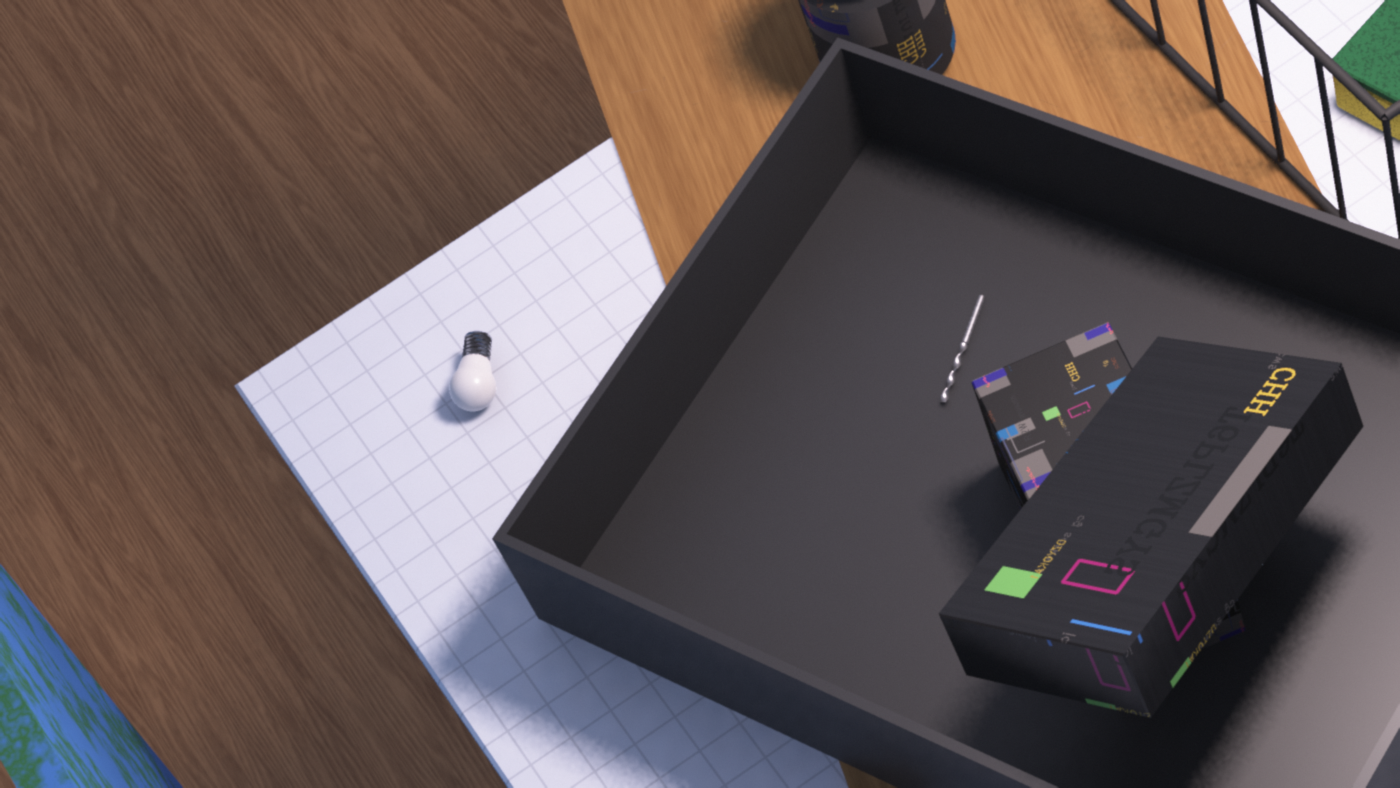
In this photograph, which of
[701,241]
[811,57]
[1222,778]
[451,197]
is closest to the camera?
[1222,778]

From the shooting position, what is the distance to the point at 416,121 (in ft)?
8.939

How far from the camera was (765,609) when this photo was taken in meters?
1.619

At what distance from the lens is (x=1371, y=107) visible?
152.2cm

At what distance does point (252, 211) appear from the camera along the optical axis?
2.717m

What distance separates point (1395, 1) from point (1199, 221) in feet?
0.490

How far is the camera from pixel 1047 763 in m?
1.544

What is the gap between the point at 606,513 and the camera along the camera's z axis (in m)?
1.658

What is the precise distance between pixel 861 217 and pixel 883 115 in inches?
1.97

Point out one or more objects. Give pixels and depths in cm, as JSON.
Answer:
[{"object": "box", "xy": [1152, 524], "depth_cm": 146.5}, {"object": "bulb", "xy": [474, 374], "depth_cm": 170.8}]

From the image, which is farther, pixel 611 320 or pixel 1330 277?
pixel 611 320

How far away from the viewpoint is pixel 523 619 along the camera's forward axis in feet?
5.425

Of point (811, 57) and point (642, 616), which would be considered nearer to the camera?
point (642, 616)

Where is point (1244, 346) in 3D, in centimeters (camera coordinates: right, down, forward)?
(24.9, -2.2, 163.2)

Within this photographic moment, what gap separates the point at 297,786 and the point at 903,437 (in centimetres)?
90.1

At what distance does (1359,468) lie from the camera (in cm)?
158.4

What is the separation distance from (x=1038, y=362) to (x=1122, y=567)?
0.477 ft

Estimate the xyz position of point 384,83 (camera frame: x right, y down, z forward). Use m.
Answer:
(-0.243, -0.239, 2.753)
